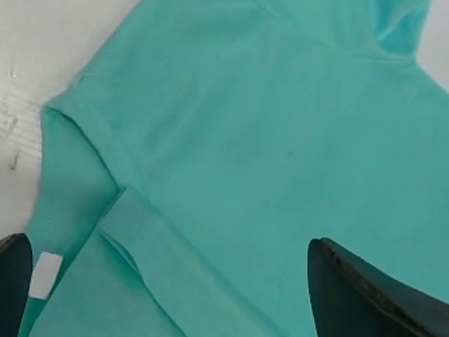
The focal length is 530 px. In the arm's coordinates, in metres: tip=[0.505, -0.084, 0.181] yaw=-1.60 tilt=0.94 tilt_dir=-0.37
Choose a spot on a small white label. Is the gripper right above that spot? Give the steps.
Small white label: pixel (49, 263)
Where the gripper would land: (60, 208)
Error right in the picture ≈ -0.007 m
Error up in the picture ≈ -0.030 m
Picture right, in the arm's axes = (cos(yaw), sin(yaw)) = (cos(-1.60), sin(-1.60)) = (-0.029, -1.000)
Picture up, in the arm's axes = (-sin(yaw), cos(yaw)) = (1.000, -0.029)
Move = error right × picture right + error up × picture up = -0.007 × (-0.029, -1.000) + (-0.030) × (1.000, -0.029) = (-0.030, 0.008) m
New position = tip + move = (0.505, -0.084) + (-0.030, 0.008) = (0.475, -0.076) m
Distance to move = √((-0.030)² + 0.008²) = 0.031 m
Lined up (within 0.02 m)? 0.031 ≥ 0.02, so no
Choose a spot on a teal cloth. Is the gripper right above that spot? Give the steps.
Teal cloth: pixel (259, 115)
Where the gripper would land: (60, 208)
Error right in the picture ≈ 0.127 m
Error up in the picture ≈ 0.060 m
Picture right, in the arm's axes = (cos(yaw), sin(yaw)) = (cos(-1.60), sin(-1.60)) = (-0.029, -1.000)
Picture up, in the arm's axes = (-sin(yaw), cos(yaw)) = (1.000, -0.029)
Move = error right × picture right + error up × picture up = 0.127 × (-0.029, -1.000) + 0.060 × (1.000, -0.029) = (0.056, -0.129) m
New position = tip + move = (0.505, -0.084) + (0.056, -0.129) = (0.561, -0.213) m
Distance to move = √(0.056² + (-0.129)²) = 0.141 m
Lined up (within 0.02 m)? 0.141 ≥ 0.02, so no
